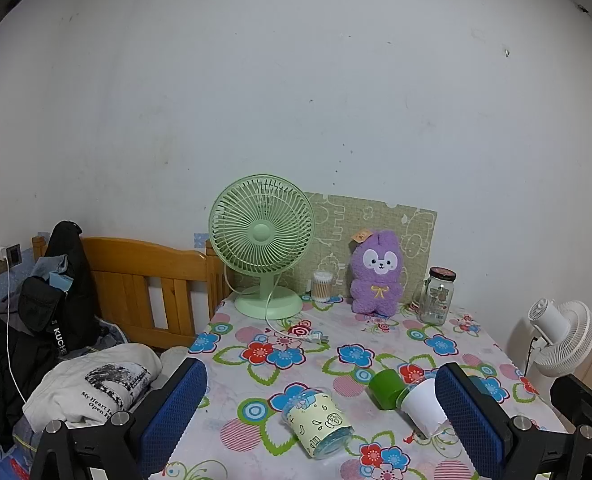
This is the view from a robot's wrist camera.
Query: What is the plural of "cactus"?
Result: The plural of "cactus" is "cacti" or "cactuses".
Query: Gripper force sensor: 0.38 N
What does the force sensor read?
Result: 0.38 N
Query: How far does the green fan near (262,247) lie from the point of view of this shot?
Result: 55.0 cm, roughly.
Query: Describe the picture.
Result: A gripper faces a table holding a green fan, a purple plush toy, a glass jar and cups lying on their sides, with a wooden bed frame and clothes to the left.
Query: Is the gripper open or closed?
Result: Open
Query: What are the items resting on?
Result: A table with a floral cloth
